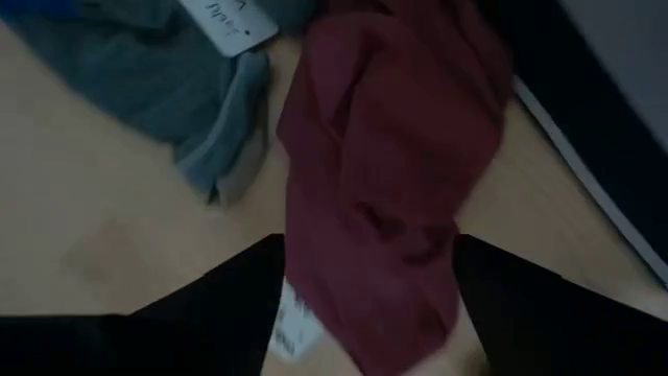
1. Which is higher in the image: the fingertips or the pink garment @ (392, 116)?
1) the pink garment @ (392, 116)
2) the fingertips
1
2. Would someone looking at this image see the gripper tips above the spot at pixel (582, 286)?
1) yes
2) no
1
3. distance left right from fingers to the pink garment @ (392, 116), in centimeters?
right 1.7 cm
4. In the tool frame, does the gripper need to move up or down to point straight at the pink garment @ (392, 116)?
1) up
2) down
1
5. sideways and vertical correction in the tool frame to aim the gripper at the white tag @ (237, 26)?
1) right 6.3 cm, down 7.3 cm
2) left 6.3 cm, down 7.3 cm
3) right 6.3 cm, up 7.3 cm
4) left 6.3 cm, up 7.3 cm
4
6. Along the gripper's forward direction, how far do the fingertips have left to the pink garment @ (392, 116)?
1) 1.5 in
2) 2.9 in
2
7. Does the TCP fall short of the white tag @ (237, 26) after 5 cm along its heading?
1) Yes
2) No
1
